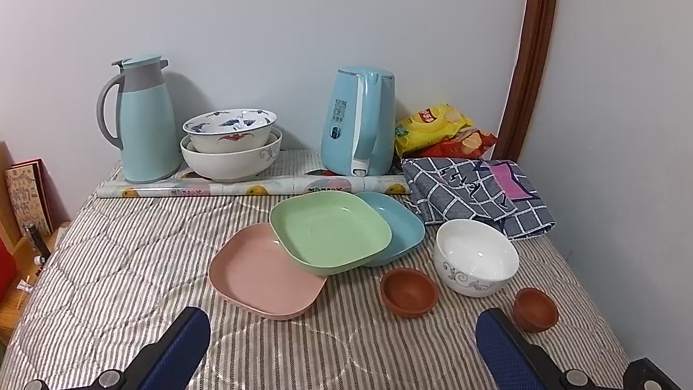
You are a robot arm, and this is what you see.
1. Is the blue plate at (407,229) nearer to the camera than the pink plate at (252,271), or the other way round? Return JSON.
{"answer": "pink plate"}
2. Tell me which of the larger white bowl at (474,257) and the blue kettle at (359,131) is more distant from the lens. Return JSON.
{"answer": "blue kettle"}
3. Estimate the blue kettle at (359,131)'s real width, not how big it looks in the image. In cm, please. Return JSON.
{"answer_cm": 12.7}
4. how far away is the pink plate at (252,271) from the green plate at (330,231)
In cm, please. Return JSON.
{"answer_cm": 11.7}
